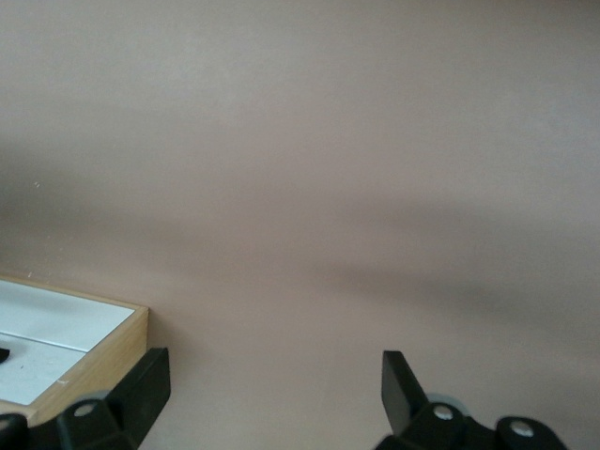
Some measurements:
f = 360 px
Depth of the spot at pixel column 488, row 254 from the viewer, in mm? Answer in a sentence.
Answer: The range from the camera to the spot at pixel column 488, row 254 is 444 millimetres.
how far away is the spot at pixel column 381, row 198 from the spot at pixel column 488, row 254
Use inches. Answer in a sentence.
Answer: The distance separating the spot at pixel column 488, row 254 and the spot at pixel column 381, row 198 is roughly 5.9 inches.
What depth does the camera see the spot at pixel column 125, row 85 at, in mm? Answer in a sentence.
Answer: In camera coordinates, the spot at pixel column 125, row 85 has a depth of 436 millimetres.
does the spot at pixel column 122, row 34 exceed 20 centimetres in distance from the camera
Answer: yes
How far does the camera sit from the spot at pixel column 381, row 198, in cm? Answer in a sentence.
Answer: The estimated depth of the spot at pixel column 381, row 198 from the camera is 44.0 centimetres.
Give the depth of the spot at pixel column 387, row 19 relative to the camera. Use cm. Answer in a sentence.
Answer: The spot at pixel column 387, row 19 appears at a camera distance of 39.0 centimetres.
